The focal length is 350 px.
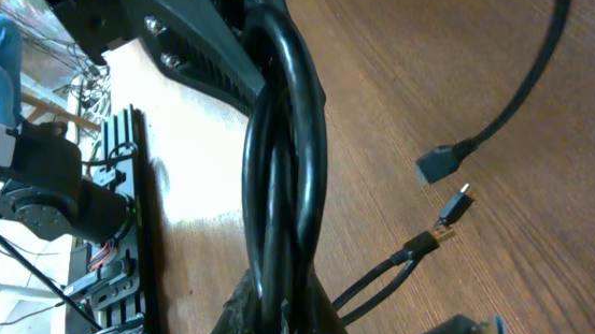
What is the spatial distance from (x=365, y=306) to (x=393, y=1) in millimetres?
360

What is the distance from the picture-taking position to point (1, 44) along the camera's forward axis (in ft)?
4.719

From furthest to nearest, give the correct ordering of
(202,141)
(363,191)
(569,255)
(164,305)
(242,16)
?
(202,141)
(164,305)
(363,191)
(569,255)
(242,16)

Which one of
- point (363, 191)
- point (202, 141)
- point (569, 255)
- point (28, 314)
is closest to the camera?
point (569, 255)

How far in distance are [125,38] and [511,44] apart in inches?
14.10

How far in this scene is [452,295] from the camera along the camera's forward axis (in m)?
0.278

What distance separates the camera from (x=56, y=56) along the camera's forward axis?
2206 mm

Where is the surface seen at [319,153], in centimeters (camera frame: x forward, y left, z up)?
(8.5, -0.5, 0.3)

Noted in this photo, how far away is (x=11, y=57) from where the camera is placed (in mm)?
1458

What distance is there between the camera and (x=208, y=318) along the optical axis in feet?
1.145

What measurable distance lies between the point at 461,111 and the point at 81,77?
2.589 m

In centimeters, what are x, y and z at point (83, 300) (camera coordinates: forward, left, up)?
(38.3, 24.0, -14.9)

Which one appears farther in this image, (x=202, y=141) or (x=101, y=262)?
(x=202, y=141)

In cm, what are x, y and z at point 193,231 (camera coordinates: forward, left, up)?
(40.4, 12.2, -7.5)

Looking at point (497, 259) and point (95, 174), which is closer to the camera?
point (497, 259)

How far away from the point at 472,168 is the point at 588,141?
0.087 metres

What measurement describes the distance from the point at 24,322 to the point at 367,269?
2.034m

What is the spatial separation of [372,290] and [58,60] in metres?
2.655

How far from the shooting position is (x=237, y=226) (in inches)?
15.08

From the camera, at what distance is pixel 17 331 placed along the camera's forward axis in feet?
5.387

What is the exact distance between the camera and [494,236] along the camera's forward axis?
28.4 centimetres

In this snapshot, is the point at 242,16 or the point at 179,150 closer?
the point at 242,16

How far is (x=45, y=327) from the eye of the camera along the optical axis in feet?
5.177
